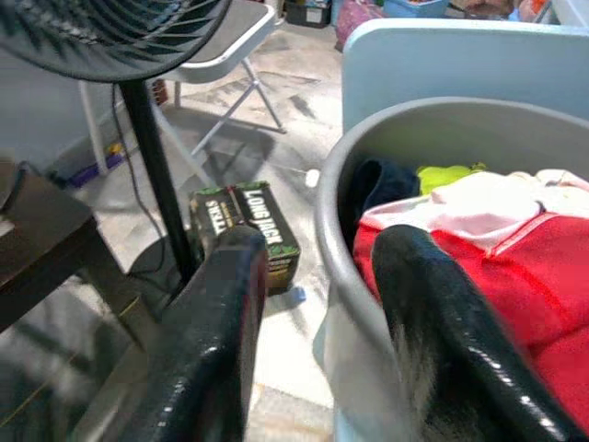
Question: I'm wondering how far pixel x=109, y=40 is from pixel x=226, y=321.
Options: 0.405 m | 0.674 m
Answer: 0.405 m

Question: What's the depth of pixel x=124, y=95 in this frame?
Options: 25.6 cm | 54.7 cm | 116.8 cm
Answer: 54.7 cm

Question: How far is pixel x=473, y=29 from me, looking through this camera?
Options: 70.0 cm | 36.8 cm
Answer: 36.8 cm

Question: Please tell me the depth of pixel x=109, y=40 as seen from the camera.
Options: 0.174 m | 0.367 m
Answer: 0.367 m

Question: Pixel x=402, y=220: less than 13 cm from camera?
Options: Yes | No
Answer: No

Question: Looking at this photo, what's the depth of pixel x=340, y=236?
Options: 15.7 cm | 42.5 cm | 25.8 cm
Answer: 25.8 cm

